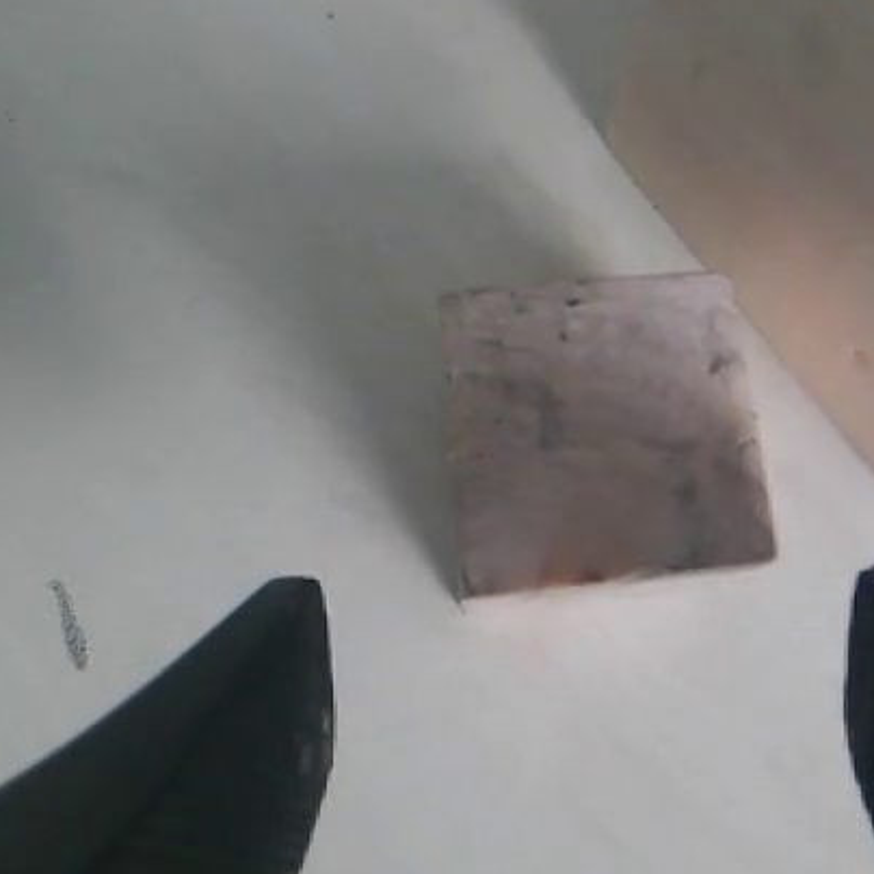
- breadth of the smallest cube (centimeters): 3.8
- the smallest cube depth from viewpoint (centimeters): 13.3
